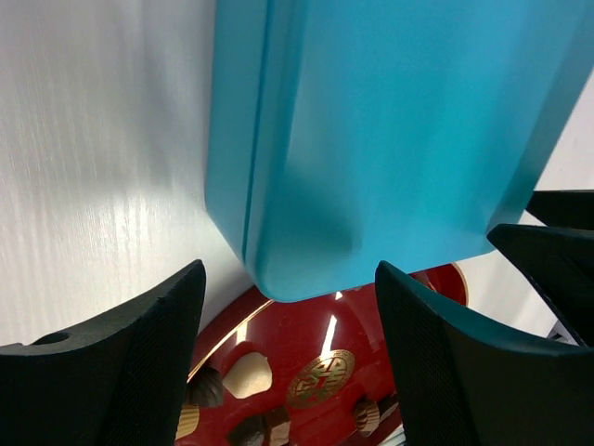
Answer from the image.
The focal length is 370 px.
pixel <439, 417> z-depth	3.3 in
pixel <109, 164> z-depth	6.2 in
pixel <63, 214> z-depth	6.2 in
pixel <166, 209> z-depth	7.1 in
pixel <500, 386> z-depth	2.4 in
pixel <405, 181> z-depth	6.0 in
